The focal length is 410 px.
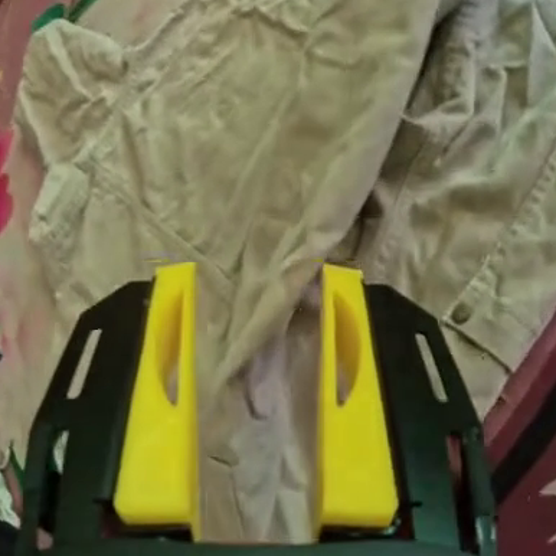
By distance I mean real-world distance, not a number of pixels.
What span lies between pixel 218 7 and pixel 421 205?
32.4 centimetres

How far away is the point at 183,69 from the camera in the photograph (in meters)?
0.374

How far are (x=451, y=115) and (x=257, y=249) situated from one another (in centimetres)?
15.5

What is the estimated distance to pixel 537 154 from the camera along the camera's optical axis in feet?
0.601

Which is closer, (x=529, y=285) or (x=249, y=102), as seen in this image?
(x=529, y=285)

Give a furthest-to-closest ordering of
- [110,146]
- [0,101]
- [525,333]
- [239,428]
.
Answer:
[0,101] > [110,146] > [239,428] > [525,333]

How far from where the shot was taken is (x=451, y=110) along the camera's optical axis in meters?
0.204

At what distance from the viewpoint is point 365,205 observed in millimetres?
233

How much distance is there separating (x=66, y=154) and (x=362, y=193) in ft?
1.305

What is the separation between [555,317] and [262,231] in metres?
0.195

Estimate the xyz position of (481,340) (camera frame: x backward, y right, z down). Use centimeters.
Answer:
(-18.8, 10.2, 3.1)

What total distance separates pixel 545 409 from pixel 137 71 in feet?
1.563

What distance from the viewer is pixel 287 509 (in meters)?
0.243

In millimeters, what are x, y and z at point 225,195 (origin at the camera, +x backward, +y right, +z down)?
(-315, -41, -66)

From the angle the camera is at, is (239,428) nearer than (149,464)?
No

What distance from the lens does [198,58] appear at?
0.369 metres

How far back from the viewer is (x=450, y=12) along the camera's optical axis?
218 mm

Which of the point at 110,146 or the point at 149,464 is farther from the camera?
the point at 110,146

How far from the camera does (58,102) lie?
457 millimetres

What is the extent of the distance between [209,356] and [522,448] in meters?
0.214

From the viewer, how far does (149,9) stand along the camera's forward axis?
0.448 meters

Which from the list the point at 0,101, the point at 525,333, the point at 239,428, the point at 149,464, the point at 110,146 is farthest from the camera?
the point at 0,101

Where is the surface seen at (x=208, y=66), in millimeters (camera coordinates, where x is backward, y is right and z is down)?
(-359, -66, -205)
